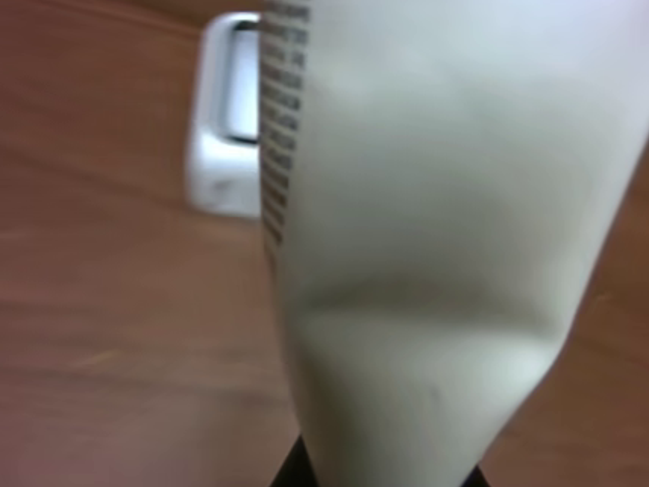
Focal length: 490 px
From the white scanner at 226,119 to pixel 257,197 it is 5.9 cm.
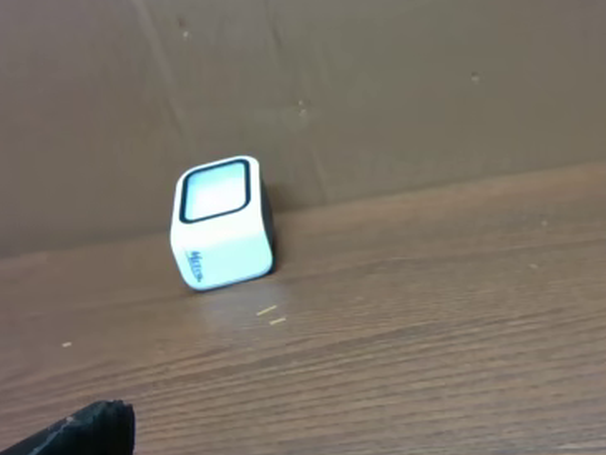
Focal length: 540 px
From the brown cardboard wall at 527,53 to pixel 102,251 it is 55.3 cm.
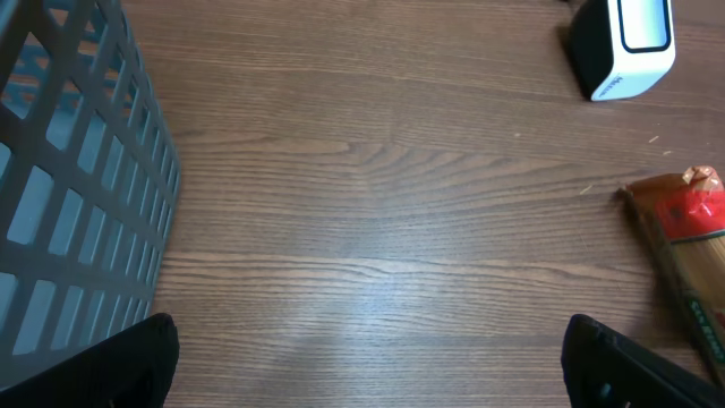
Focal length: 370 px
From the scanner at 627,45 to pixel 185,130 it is 49.3 cm.
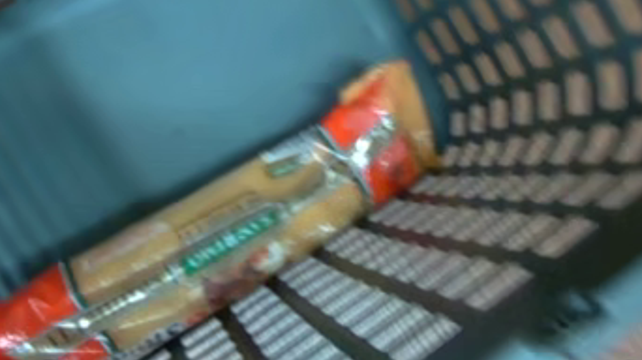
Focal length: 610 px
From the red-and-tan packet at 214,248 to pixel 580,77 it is 23.0 cm.
